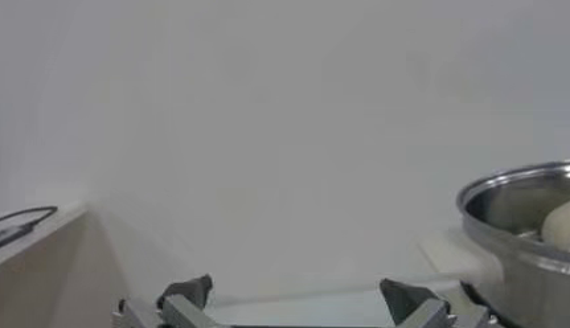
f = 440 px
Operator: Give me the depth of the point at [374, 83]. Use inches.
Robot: 25.9 in.
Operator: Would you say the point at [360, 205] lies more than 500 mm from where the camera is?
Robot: Yes.
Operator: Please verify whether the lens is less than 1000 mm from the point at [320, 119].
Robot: Yes.
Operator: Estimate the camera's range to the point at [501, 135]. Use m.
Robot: 0.664 m.
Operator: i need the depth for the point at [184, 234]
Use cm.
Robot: 71.0 cm.
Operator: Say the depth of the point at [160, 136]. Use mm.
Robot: 685 mm.
